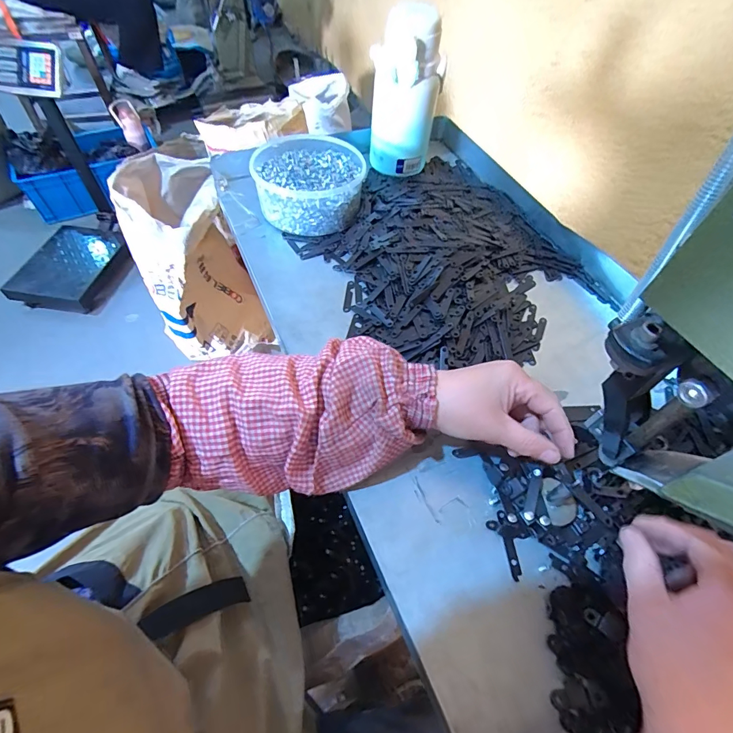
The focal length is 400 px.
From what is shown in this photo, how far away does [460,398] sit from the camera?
1.033 ft

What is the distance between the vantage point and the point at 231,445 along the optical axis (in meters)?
0.315

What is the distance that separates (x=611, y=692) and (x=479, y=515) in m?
0.135

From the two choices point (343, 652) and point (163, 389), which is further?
point (343, 652)

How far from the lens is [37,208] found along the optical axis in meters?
1.790

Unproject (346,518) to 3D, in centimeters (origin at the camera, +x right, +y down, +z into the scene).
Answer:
(-3.4, 26.0, 68.4)

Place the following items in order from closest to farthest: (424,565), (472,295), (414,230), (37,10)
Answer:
(424,565)
(472,295)
(414,230)
(37,10)

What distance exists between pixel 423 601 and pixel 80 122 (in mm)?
2576

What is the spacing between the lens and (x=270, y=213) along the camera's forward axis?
53.9 centimetres

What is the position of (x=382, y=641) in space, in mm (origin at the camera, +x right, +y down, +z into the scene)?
(20, 335, 487)

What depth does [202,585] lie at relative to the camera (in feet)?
1.468

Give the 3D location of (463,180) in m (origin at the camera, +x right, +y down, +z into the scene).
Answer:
(0.155, -0.298, 0.639)

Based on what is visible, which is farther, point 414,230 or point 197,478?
point 414,230

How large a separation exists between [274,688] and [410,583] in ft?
0.779

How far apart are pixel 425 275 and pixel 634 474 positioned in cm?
30.7

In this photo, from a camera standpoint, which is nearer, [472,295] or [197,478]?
[197,478]

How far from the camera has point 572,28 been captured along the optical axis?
1.316 m

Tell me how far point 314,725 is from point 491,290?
1.703 ft

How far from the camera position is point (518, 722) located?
0.266 m

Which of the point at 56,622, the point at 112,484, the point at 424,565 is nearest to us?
the point at 56,622

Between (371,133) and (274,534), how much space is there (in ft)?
2.024

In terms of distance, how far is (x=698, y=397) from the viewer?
17.8cm

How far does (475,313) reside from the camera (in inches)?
17.57
